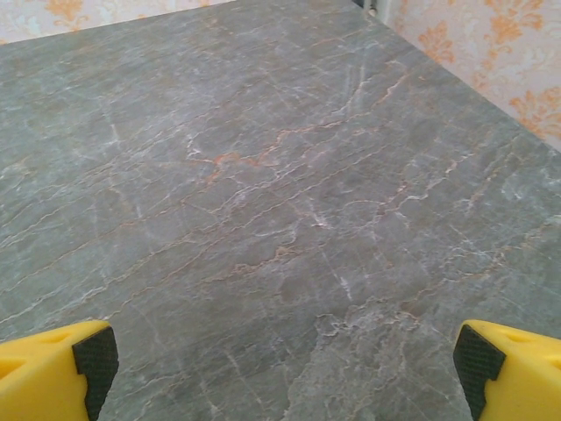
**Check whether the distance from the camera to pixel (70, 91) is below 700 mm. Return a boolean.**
True

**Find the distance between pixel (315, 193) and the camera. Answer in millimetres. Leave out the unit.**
206

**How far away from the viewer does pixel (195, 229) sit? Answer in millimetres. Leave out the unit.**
192

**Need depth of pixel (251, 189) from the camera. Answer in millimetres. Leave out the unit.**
210

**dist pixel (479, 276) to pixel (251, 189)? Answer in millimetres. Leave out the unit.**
132

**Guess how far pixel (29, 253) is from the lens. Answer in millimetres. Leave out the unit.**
186

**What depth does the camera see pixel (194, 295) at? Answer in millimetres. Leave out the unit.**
167

